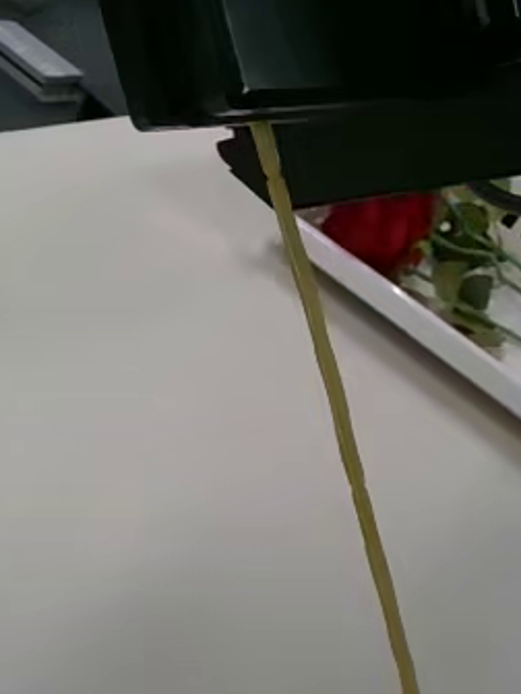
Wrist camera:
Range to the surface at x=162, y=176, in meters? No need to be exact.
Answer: It's 0.70 m away.
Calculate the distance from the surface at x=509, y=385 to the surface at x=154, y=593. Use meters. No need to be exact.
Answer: Approximately 0.35 m.
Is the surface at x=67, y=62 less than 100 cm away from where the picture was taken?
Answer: No.
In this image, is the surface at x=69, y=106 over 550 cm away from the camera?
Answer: No.
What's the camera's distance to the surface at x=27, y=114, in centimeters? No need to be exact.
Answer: The surface at x=27, y=114 sits about 245 cm away.
